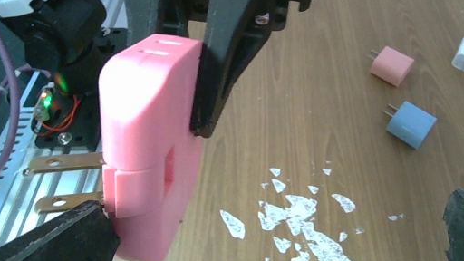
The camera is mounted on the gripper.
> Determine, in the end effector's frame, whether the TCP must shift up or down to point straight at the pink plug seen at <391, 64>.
down
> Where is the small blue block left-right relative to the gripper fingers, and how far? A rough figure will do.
right: 15 cm
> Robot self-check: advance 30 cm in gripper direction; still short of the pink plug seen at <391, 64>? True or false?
true
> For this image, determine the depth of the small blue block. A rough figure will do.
41 cm
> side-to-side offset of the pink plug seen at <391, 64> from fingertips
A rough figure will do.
right: 15 cm
